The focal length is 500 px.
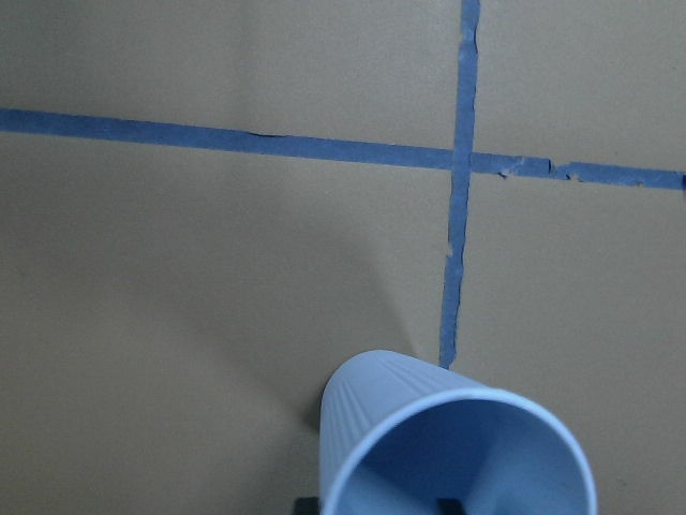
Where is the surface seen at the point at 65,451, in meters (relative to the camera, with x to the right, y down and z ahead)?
(-0.127, 0.087, 0.227)

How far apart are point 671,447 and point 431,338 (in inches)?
6.04

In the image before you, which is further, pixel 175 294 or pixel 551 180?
pixel 551 180

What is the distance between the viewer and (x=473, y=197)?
0.250 metres

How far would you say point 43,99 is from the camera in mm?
218

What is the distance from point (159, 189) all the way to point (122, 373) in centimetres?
8.6

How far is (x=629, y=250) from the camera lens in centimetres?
26.4

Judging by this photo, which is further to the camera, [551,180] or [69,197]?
[551,180]

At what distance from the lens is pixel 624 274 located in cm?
26.4

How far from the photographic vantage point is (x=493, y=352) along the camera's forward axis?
0.255 meters

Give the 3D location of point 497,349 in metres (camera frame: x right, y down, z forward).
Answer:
(0.079, 0.045, 0.256)

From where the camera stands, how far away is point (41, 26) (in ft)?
0.712

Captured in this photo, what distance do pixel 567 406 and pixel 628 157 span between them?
135mm

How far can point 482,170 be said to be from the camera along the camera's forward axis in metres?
0.250

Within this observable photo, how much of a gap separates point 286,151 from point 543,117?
13.2cm

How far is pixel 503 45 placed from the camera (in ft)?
0.814

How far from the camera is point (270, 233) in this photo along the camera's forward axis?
23.6cm

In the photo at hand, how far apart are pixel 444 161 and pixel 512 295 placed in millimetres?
77

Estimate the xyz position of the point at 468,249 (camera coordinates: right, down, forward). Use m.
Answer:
(0.063, -0.006, 0.251)

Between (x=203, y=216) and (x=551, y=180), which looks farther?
(x=551, y=180)

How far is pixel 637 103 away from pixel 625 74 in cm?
1.6
